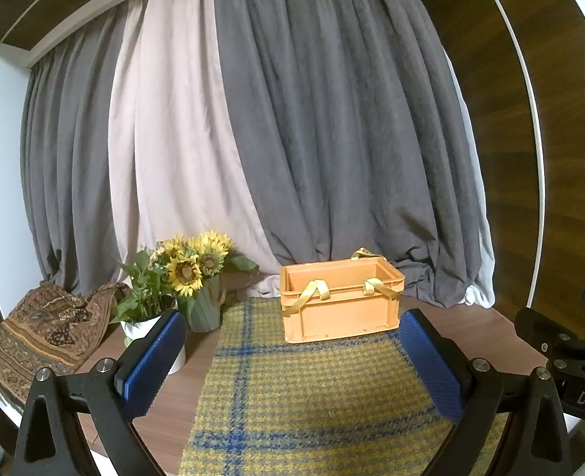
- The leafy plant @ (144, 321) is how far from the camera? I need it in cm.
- 43.3 centimetres
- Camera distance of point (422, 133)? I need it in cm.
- 60.0 centimetres
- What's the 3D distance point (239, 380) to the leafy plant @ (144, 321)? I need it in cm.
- 22.3 centimetres
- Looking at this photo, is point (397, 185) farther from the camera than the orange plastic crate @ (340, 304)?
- yep
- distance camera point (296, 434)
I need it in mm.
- 322 millimetres
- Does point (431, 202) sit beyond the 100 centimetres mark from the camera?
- nope
